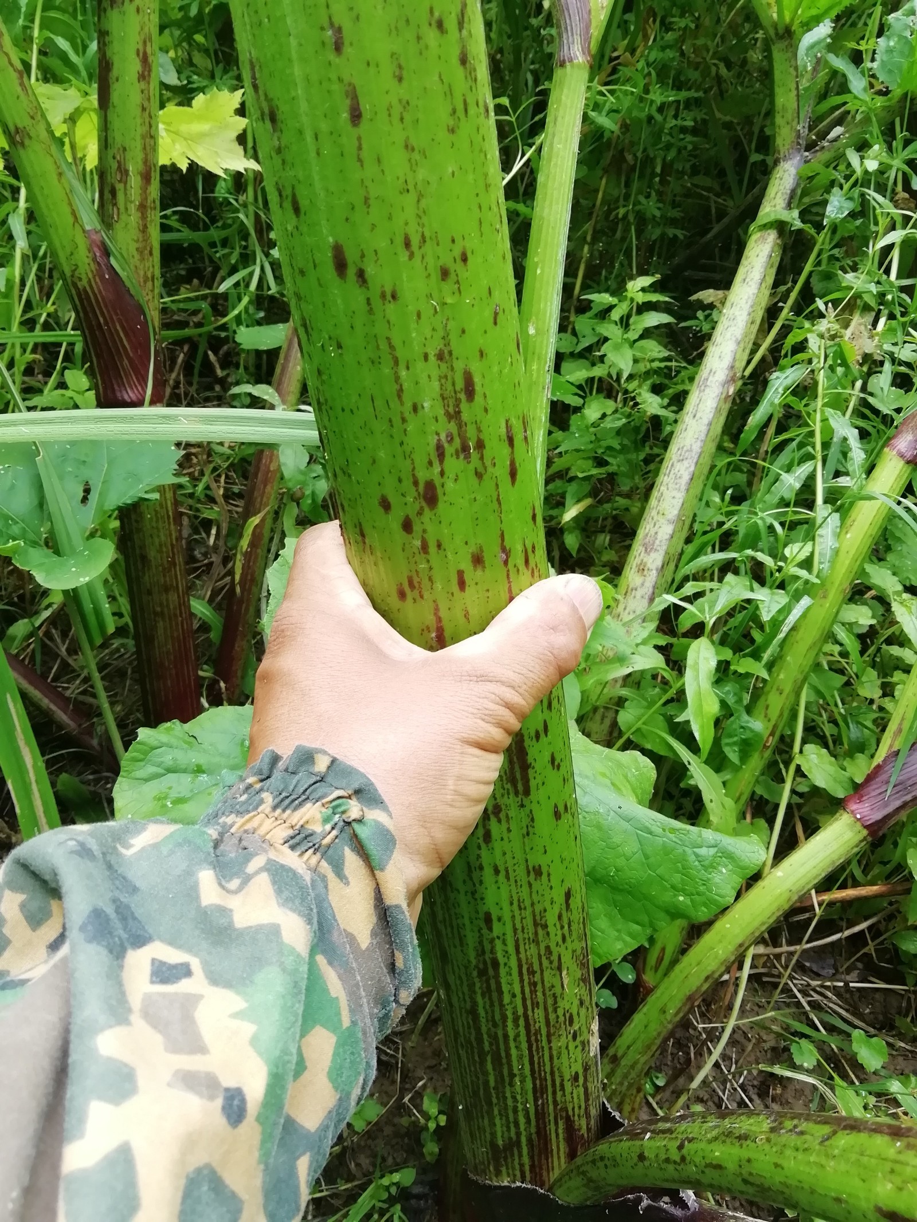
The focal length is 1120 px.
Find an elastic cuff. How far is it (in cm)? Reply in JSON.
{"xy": [323, 840], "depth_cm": 35.8}
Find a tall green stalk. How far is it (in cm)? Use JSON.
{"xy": [712, 375], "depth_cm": 71.9}
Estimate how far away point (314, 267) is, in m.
0.331
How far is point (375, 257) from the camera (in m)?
0.325
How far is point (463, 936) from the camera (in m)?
0.450
